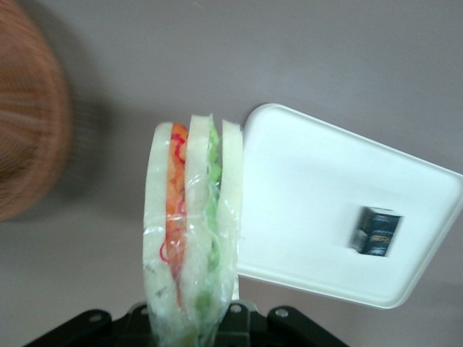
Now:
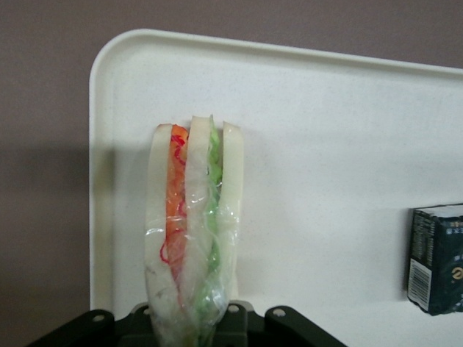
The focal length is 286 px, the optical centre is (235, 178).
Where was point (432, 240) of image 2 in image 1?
[369, 221]
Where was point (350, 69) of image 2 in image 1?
[356, 140]
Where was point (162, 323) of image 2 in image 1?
on the gripper
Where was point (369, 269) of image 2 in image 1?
[338, 231]
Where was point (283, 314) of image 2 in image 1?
on the gripper
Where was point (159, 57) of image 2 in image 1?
[277, 115]
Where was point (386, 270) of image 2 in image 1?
[345, 234]
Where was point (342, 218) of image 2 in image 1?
[333, 205]
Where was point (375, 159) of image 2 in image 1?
[355, 182]
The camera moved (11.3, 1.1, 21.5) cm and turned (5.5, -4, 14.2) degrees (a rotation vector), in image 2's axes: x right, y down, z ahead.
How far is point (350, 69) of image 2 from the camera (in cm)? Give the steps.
Match in image 1: (356, 140)
Lens distortion: small
Corrected for the turn = (356, 140) rotated by (-5.5, 4, -14.2) degrees = (368, 135)
Shift in y = 135 − 69 = 66 px
Pixels from centre = 135 − 178 = -43 px
Depth = (focal length × move down − pixels from centre × move ahead) / shift = (286 × 1.1 − (-43) × 21.5) / 66 = (314.6 − (-924.5)) / 66 = 1239.1 / 66 = 18.8 cm
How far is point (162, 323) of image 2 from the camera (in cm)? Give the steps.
Match in image 1: it moves with the camera, so can't triangulate
Depth ≈ 10.0 cm
